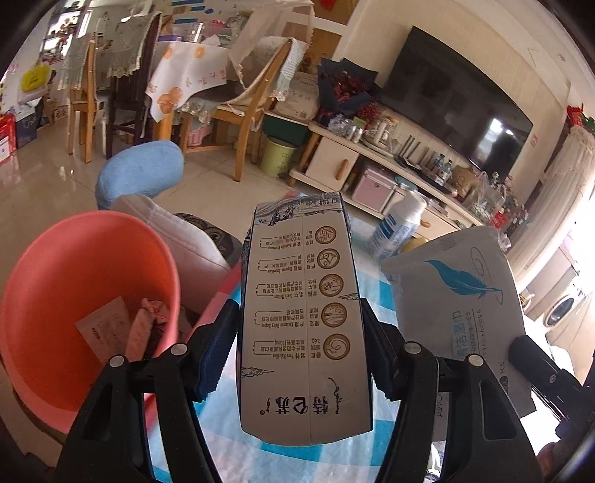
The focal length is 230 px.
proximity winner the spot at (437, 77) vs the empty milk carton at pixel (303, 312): the empty milk carton at pixel (303, 312)
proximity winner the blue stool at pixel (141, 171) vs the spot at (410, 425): the spot at (410, 425)
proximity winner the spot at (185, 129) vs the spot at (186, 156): the spot at (185, 129)
